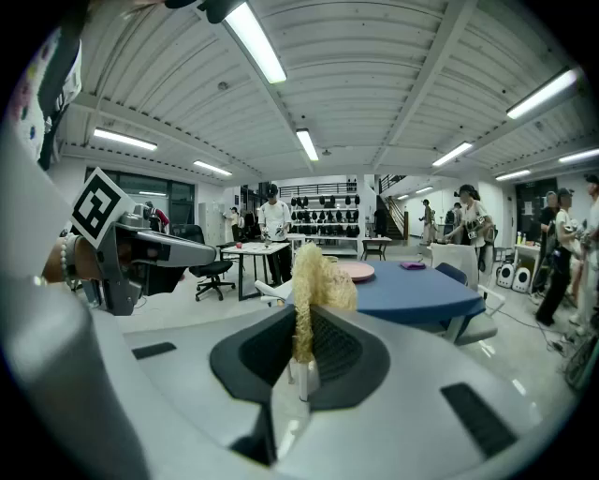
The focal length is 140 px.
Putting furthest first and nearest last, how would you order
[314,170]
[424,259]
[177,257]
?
[314,170]
[424,259]
[177,257]

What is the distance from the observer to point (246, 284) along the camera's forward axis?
2.261m

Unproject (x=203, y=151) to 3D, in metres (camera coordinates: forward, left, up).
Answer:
(2.411, 2.191, 1.840)

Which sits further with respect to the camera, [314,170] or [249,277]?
[314,170]

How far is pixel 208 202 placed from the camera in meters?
4.596

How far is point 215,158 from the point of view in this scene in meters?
3.115

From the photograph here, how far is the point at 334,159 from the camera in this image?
368.7cm

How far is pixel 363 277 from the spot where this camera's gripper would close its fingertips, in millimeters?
583

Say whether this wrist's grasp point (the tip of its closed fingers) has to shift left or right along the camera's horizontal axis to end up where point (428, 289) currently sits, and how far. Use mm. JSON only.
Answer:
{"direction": "right", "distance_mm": 526}

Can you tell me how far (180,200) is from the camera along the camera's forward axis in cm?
385.1

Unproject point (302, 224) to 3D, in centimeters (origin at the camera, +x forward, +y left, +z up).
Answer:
(397.7, 3.8, 32.3)

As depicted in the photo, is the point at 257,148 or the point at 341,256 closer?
the point at 257,148

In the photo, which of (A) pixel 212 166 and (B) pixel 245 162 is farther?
(B) pixel 245 162

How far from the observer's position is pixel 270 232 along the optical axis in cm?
207.2

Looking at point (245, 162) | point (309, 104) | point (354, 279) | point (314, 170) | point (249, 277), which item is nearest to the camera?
point (354, 279)

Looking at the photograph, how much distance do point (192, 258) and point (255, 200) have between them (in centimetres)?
571.7

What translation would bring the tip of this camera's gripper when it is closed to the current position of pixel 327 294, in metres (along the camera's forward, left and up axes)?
(0.006, -0.026, 0.004)

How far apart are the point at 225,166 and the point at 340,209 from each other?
139.85 inches

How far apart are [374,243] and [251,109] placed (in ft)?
11.278

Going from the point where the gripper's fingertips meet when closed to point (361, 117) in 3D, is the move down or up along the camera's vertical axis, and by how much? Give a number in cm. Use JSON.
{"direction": "up", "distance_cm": 205.1}

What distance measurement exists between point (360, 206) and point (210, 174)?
205.31 inches

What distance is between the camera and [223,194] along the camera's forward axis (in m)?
5.228

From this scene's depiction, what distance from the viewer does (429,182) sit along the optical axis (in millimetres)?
3786

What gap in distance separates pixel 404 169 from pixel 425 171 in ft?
2.297

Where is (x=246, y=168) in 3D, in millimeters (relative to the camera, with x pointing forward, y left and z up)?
(3956, 1787, 2100)

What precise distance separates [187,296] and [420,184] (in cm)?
691.8

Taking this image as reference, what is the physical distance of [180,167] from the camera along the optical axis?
3233 mm
